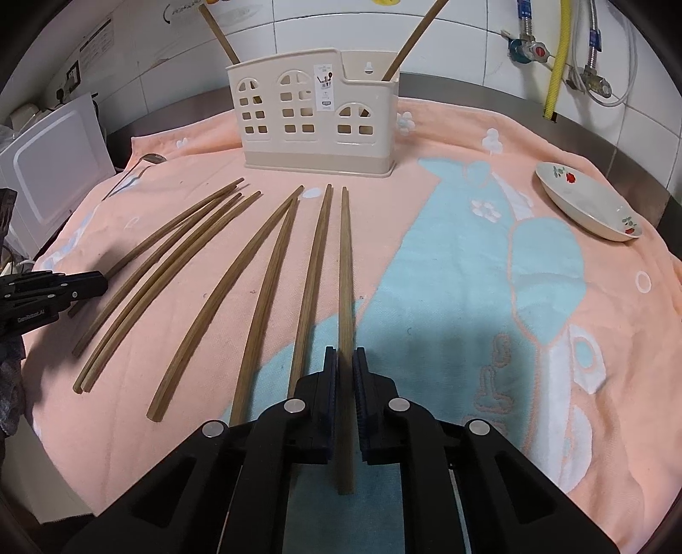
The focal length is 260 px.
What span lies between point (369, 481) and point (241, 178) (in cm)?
30.9

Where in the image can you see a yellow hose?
(559, 56)

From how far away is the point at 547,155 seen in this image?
274 mm

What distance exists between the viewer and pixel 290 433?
66 mm

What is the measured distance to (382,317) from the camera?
146mm

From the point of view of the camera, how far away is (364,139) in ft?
0.774

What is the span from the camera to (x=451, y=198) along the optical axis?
235mm

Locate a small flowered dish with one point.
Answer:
(588,205)

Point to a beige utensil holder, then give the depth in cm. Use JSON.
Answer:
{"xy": [316, 124], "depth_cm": 23.3}

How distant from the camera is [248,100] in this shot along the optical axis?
0.229 metres

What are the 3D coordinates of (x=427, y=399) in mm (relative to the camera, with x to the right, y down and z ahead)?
(42, 52, 113)

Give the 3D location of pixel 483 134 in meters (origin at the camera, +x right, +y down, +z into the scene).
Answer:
(0.220, -0.238, 0.307)

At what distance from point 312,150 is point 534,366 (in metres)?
0.281

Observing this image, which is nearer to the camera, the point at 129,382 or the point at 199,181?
the point at 129,382

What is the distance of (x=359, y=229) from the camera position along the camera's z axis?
20.1 cm

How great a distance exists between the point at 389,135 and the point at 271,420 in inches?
10.49

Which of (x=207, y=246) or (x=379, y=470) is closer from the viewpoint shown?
(x=379, y=470)

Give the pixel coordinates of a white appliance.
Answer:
[51, 162]

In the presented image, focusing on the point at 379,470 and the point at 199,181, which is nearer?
the point at 379,470

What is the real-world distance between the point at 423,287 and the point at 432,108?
1.022ft

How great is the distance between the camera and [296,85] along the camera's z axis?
0.665 feet
